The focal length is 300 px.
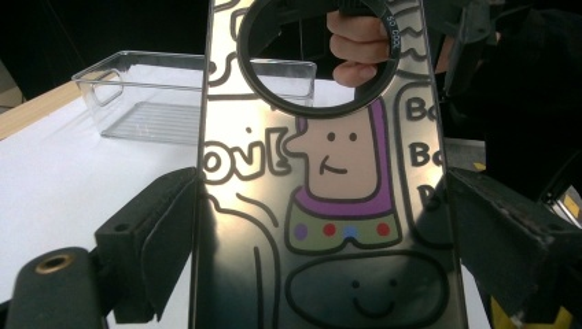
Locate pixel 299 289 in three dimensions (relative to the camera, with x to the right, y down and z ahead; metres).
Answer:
(0.002, 0.033, 0.079)

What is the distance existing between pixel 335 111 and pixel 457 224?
4.7 cm

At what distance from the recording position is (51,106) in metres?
0.457

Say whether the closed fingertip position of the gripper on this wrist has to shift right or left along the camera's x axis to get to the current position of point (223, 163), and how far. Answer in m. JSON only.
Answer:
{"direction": "left", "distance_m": 0.030}

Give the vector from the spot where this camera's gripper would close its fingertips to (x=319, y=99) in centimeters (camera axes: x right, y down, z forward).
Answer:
(3.2, -10.6, 33.7)

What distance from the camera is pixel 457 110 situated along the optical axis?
13.50 inches

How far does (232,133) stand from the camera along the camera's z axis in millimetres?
90

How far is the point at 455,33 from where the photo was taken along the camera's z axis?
0.141 m

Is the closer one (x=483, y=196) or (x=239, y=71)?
(x=483, y=196)

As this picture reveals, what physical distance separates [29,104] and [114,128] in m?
0.236

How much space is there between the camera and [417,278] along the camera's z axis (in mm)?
81

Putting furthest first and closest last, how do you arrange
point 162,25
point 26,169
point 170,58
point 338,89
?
point 162,25 > point 338,89 > point 170,58 > point 26,169

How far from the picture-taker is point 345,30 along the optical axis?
0.189 metres

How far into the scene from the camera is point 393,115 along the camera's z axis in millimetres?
94

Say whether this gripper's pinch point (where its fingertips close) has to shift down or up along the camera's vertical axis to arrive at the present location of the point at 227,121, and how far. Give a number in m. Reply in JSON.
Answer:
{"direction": "up", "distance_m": 0.021}

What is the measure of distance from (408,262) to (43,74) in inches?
58.54

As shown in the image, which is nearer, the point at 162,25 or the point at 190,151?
the point at 190,151

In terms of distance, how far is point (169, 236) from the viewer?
0.071m

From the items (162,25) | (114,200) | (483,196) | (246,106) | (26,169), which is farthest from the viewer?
(162,25)

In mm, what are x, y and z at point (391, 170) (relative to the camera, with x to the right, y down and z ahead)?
(30, 2, 88)

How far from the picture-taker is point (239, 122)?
9.1cm

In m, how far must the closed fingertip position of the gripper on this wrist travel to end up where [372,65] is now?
0.124

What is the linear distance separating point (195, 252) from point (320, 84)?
0.448 metres

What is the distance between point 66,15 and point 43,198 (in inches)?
47.84

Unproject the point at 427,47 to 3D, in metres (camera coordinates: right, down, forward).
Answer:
(0.045, -0.039, 0.097)

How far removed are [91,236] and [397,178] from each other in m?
0.255

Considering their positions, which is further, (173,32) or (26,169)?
(173,32)
